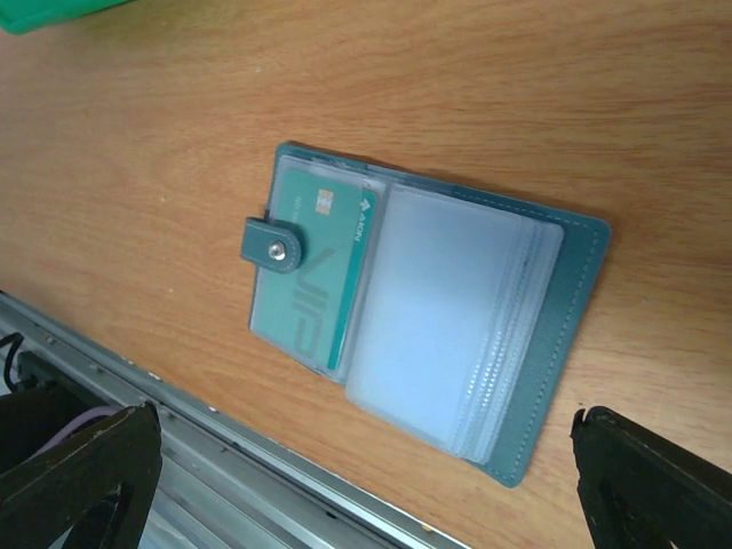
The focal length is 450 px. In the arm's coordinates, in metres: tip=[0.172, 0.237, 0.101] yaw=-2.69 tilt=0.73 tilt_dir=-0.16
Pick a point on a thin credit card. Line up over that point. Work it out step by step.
Thin credit card: pixel (303, 303)
Where the gripper would land: (502, 355)
Gap right in the image ≈ -0.095 m
Gap up in the image ≈ 0.011 m
Image right, in the arm's axes = (cos(yaw), sin(yaw)) = (cos(-2.69), sin(-2.69)) = (-0.900, -0.436)
Image up, in the arm's axes = (-sin(yaw), cos(yaw)) = (0.436, -0.900)
Move = gap right · image right + gap up · image up = -0.095 · (-0.900, -0.436) + 0.011 · (0.436, -0.900) = (0.090, 0.032) m
New position = tip + move = (0.172, 0.237) + (0.090, 0.032) = (0.262, 0.269) m
Length of the move = √(0.090² + 0.032²) = 0.096 m
Lined up before the move (within 0.02 m)? 0.096 ≥ 0.02, so no
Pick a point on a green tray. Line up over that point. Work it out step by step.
Green tray: pixel (29, 20)
Where the gripper would land: (502, 355)
Gap right in the image ≈ -0.331 m
Gap up in the image ≈ 0.198 m
Image right, in the arm's axes = (cos(yaw), sin(yaw)) = (cos(-2.69), sin(-2.69)) = (-0.900, -0.436)
Image up, in the arm's axes = (-sin(yaw), cos(yaw)) = (0.436, -0.900)
Move = gap right · image right + gap up · image up = -0.331 · (-0.900, -0.436) + 0.198 · (0.436, -0.900) = (0.384, -0.034) m
New position = tip + move = (0.172, 0.237) + (0.384, -0.034) = (0.556, 0.203) m
Length of the move = √(0.384² + (-0.034)²) = 0.386 m
Lined up before the move (within 0.02 m)? 0.386 ≥ 0.02, so no
